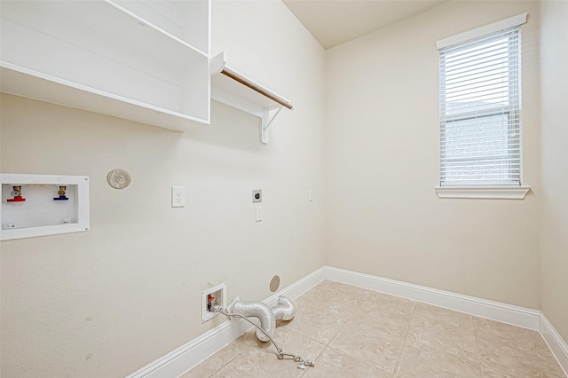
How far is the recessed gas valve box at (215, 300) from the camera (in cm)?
147.0
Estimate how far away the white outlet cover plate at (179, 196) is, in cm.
130.0
